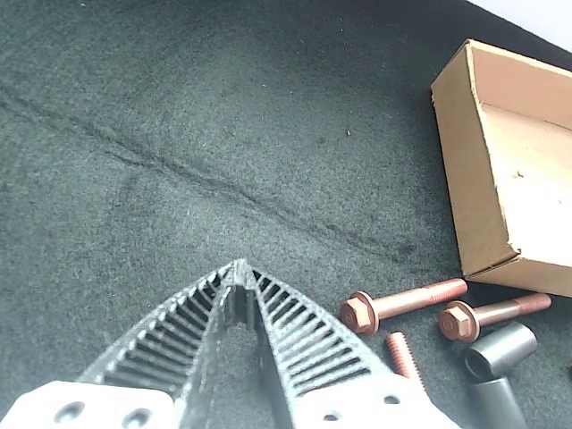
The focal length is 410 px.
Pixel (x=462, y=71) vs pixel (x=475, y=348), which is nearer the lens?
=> pixel (x=475, y=348)
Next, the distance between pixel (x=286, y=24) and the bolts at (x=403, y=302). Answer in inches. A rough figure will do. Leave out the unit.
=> 7
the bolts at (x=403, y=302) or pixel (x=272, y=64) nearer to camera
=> bolts at (x=403, y=302)
